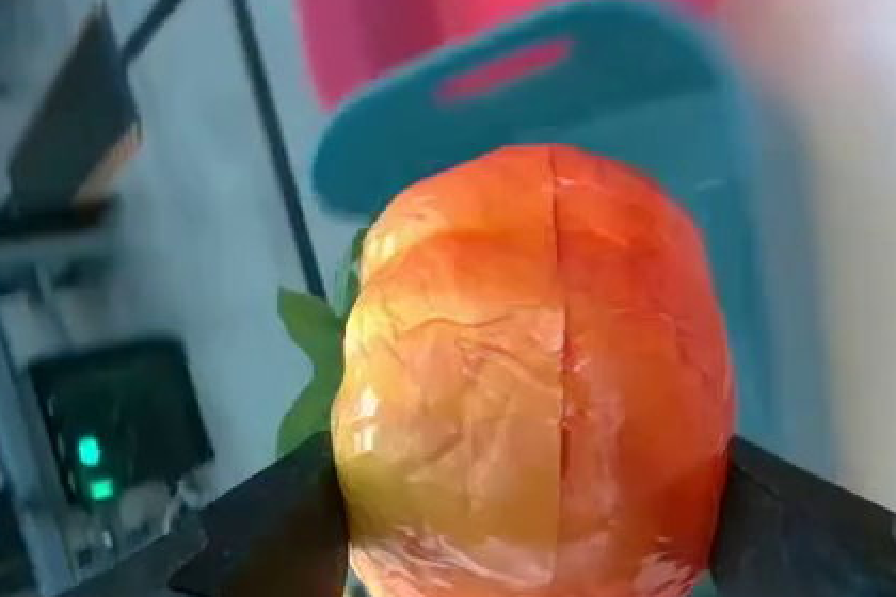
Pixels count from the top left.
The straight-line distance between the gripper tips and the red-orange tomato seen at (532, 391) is 3 centimetres.
